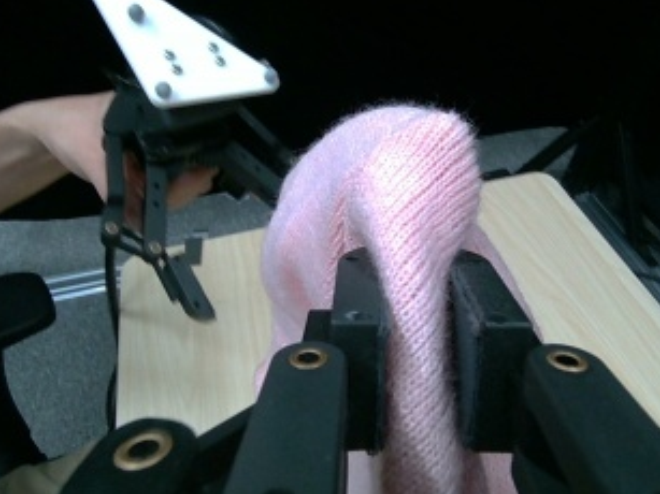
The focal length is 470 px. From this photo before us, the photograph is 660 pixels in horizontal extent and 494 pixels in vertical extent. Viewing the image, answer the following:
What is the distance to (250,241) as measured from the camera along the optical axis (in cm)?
60.0

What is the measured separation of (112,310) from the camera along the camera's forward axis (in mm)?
546

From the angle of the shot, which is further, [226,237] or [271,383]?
[226,237]

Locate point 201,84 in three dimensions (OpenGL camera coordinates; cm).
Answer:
(-6.1, 7.7, -22.6)

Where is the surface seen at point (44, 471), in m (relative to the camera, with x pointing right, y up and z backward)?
(-0.310, -0.245, -0.527)

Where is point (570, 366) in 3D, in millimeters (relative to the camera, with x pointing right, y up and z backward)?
(36, -18, -68)

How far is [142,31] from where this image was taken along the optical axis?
215 millimetres

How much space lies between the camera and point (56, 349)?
1253mm

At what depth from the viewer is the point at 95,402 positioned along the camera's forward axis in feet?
3.794

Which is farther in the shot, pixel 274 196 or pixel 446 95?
pixel 446 95

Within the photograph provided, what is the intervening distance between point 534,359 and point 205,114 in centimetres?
22.8

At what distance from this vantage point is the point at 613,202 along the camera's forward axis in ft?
5.101

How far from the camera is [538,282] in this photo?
543 millimetres

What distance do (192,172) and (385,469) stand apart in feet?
0.764

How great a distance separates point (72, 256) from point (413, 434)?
1574 millimetres

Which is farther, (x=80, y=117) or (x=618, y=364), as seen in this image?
(x=618, y=364)

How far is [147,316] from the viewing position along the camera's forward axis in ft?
1.748

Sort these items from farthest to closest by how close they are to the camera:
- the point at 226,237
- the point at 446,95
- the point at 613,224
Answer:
the point at 613,224 → the point at 446,95 → the point at 226,237

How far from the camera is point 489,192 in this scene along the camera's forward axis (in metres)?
0.647

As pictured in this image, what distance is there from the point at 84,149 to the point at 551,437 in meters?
0.312

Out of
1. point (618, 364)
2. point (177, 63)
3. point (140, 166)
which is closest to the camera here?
point (177, 63)

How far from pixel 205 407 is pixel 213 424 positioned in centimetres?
2.0

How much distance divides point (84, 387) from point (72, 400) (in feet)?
0.124
